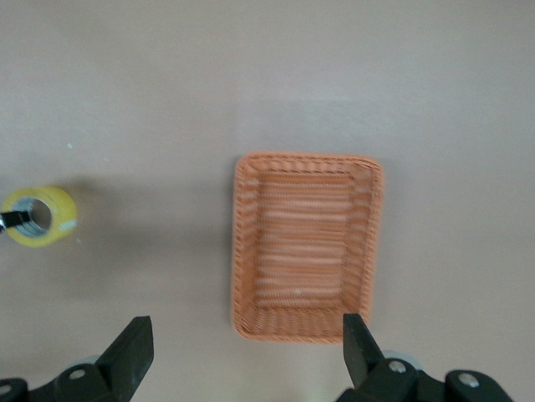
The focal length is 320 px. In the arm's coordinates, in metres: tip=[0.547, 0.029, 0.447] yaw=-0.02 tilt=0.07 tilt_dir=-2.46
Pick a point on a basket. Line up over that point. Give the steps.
Basket: pixel (307, 208)
Where the gripper would land: (274, 196)
Error right in the picture ≈ 0.060 m
Error up in the picture ≈ -0.022 m
Picture right, in the arm's axes = (cos(yaw), sin(yaw)) = (cos(-0.02), sin(-0.02)) = (1.000, -0.020)
Picture up, in the arm's axes = (-sin(yaw), cos(yaw)) = (0.020, 1.000)
Move = error right × picture right + error up × picture up = 0.060 × (1.000, -0.020) + (-0.022) × (0.020, 1.000) = (0.060, -0.023) m
Target = tip + move = (0.547, 0.029) + (0.060, -0.023) = (0.607, 0.006) m
Distance to move = √(0.060² + (-0.023)²) = 0.064 m
Lined up before moving (within 0.02 m)? 0.064 ≥ 0.02, so no
